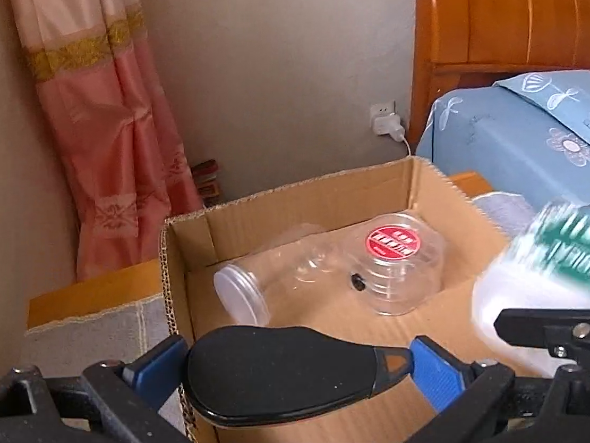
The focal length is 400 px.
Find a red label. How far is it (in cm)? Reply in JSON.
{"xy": [394, 243], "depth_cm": 30.1}
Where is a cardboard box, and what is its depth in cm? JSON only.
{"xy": [196, 243], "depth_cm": 33.6}
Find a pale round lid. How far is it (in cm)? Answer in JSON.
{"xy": [244, 301], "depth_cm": 27.3}
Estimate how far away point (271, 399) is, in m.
0.121
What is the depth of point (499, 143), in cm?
75.8
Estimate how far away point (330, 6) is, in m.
0.909
